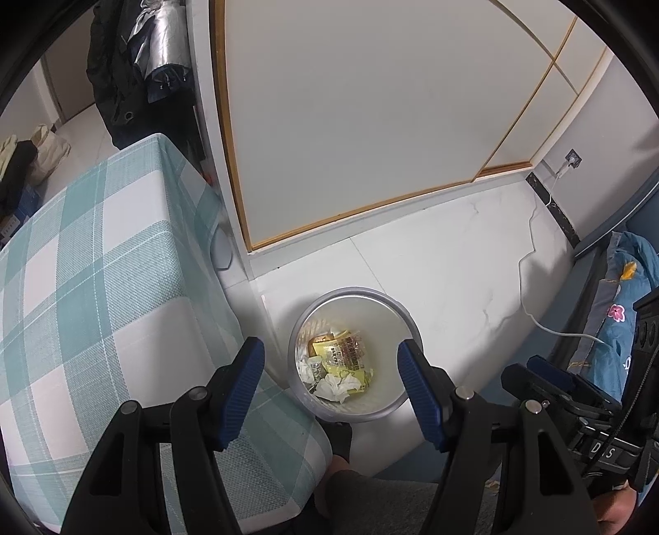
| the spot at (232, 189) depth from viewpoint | 0.33 m |
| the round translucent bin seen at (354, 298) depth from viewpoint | 0.39 m |
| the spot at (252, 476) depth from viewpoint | 0.11 m |
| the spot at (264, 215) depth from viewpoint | 0.42 m |
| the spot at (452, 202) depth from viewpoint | 0.81 m |
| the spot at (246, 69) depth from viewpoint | 0.18 m |
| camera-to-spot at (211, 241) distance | 0.40 m |
